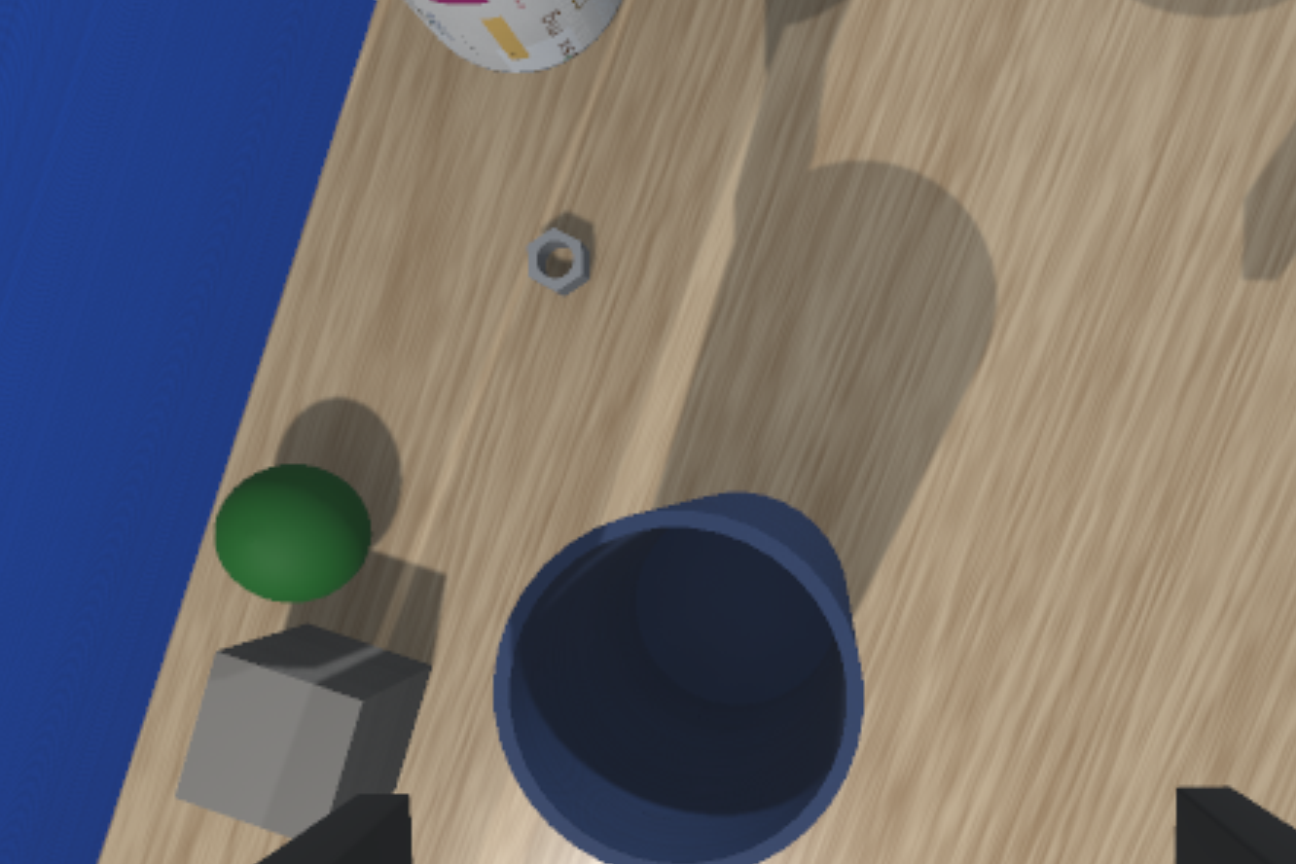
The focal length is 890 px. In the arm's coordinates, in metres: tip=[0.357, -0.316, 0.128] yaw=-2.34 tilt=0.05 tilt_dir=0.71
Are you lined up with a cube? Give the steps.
Cube: at (302, 728)
Where the gripper would land: (809, 649)
Offset right in the picture ≈ -0.134 m
Offset up in the picture ≈ -0.013 m
Picture right, in the arm's axes = (cos(yaw), sin(yaw)) = (cos(-2.34), sin(-2.34)) = (-0.696, -0.718)
Picture up, in the arm's axes = (-sin(yaw), cos(yaw)) = (0.718, -0.696)
Move = offset right × picture right + offset up × picture up = -0.134 × (-0.696, -0.718) + (-0.013) × (0.718, -0.696) = (0.084, 0.105) m
New position = tip + move = (0.357, -0.316) + (0.084, 0.105) = (0.441, -0.211) m
Length of the move = √(0.084² + 0.105²) = 0.134 m
Lined up (within 0.02 m)? 0.134 ≥ 0.02, so no
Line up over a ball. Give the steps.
Ball: at (293, 532)
Where the gripper would land: (809, 649)
Offset right in the picture ≈ -0.137 m
Offset up in the picture ≈ 0.038 m
Picture right, in the arm's axes = (cos(yaw), sin(yaw)) = (cos(-2.34), sin(-2.34)) = (-0.696, -0.718)
Picture up, in the arm's axes = (-sin(yaw), cos(yaw)) = (0.718, -0.696)
Move = offset right × picture right + offset up × picture up = -0.137 × (-0.696, -0.718) + 0.038 × (0.718, -0.696) = (0.123, 0.072) m
New position = tip + move = (0.357, -0.316) + (0.123, 0.072) = (0.480, -0.244) m
Length of the move = √(0.123² + 0.072²) = 0.143 m
Lined up before moving (within 0.02 m)? 0.143 ≥ 0.02, so no
